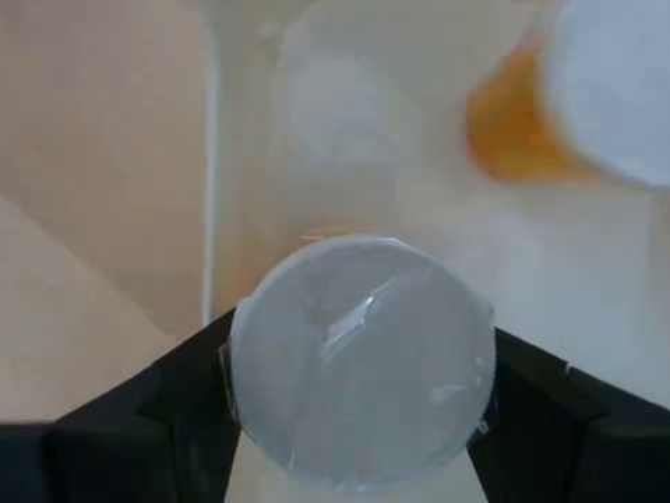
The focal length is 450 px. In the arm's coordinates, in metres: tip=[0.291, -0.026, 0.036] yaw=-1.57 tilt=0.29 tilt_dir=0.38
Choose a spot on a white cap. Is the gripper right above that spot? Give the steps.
White cap: at (649, 77)
Going straight down, the gripper lands at: (353, 329)
Gap right in the image ≈ 0.053 m
Gap up in the image ≈ 0.052 m
Image right, in the arm's axes = (cos(yaw), sin(yaw)) = (cos(-1.57), sin(-1.57)) = (0.001, -1.000)
Image up, in the arm's axes = (-sin(yaw), cos(yaw)) = (1.000, 0.001)
Move = gap right * image right + gap up * image up = 0.053 * (0.001, -1.000) + 0.052 * (1.000, 0.001) = (0.052, -0.053) m
Goal = tip + move = (0.291, -0.026) + (0.052, -0.053) = (0.343, -0.079) m
Length of the move = sqrt(0.052^2 + (-0.053)^2) = 0.074 m
Lined up (within 0.02 m)? 0.074 >= 0.02, so no
